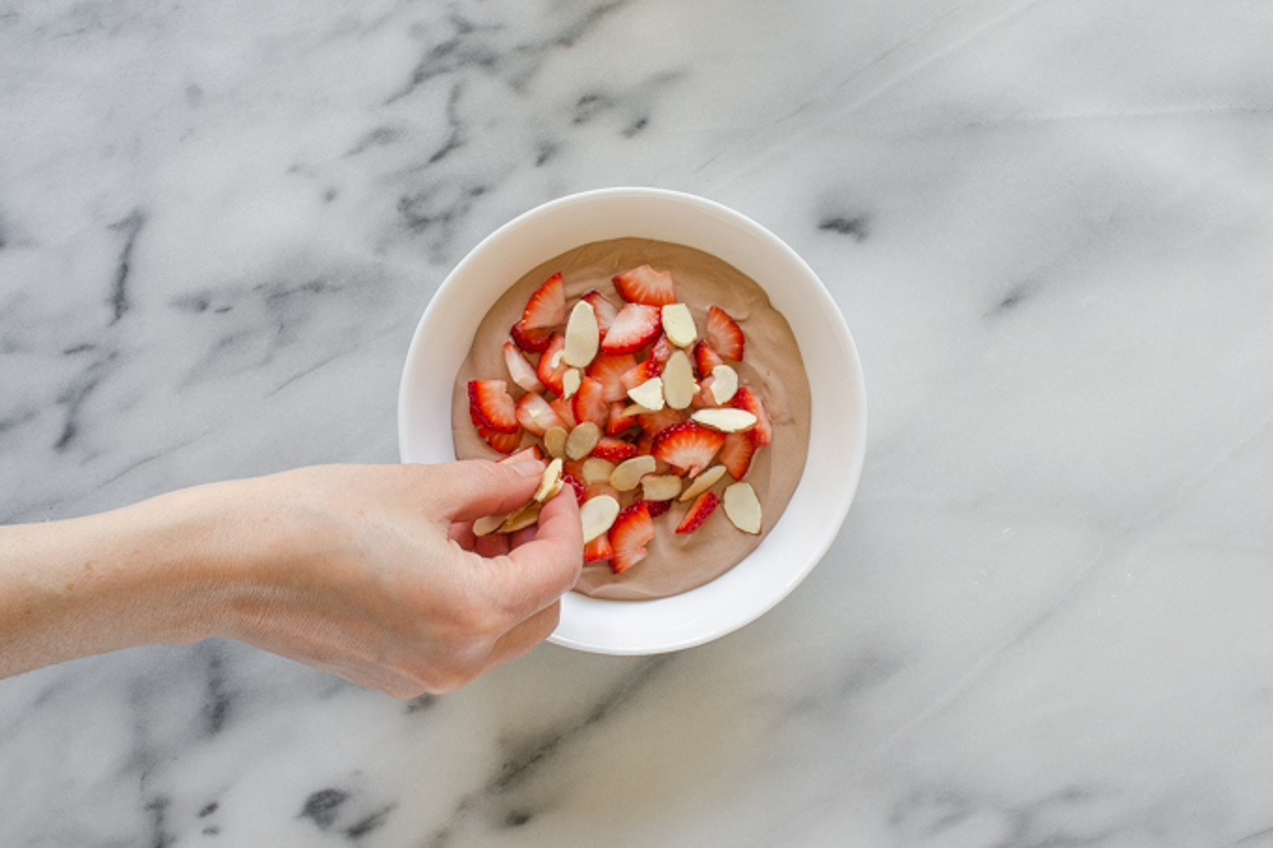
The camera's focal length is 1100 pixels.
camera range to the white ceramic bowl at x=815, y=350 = 378 millimetres
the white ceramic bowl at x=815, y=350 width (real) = 156 millimetres
